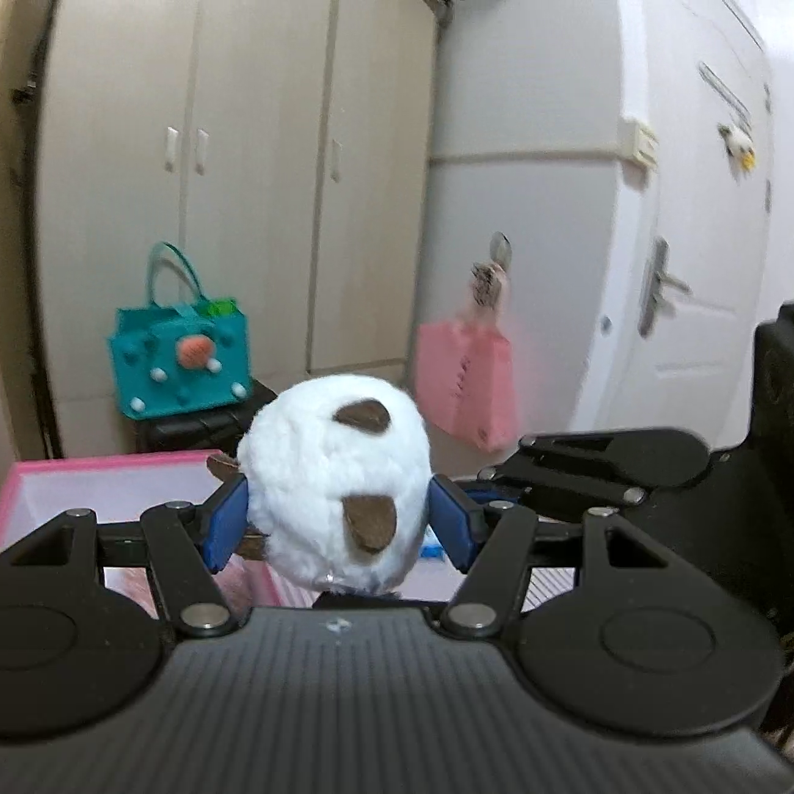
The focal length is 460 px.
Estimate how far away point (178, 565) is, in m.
0.077
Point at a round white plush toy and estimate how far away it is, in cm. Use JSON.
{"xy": [331, 477], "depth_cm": 13.6}
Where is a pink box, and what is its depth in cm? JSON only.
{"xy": [111, 483], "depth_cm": 37.5}
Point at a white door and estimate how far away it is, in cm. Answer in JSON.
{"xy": [697, 275], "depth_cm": 87.6}
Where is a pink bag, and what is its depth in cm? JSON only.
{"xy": [471, 385], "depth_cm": 108.0}
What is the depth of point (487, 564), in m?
0.077
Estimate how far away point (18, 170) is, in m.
0.957
